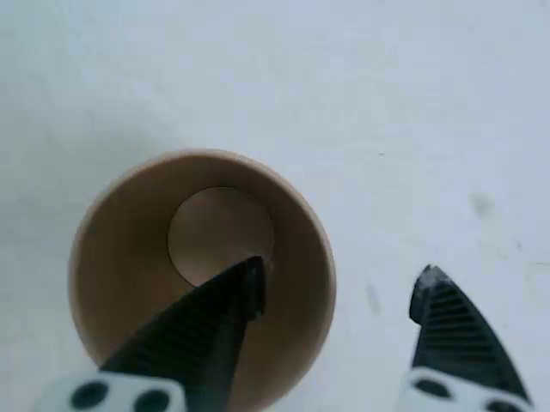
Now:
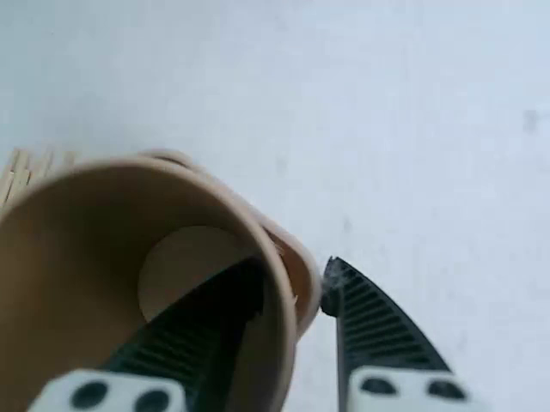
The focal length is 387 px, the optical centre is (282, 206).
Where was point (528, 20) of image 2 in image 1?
out of view
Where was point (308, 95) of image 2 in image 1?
out of view
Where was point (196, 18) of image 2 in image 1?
out of view
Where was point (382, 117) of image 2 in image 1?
out of view
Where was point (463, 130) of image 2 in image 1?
out of view
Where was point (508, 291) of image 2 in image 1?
[258, 133]
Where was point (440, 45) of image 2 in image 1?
out of view
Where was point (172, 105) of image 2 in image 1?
out of view
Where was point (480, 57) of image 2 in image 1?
out of view
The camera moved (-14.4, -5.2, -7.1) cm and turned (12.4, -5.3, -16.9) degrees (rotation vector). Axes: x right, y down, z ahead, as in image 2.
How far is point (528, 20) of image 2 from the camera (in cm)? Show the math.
Match in image 1: out of view, so can't triangulate
Depth by eye: about 28.8 cm
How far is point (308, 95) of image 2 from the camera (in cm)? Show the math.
Match in image 1: out of view, so can't triangulate
Depth by eye: about 28.6 cm
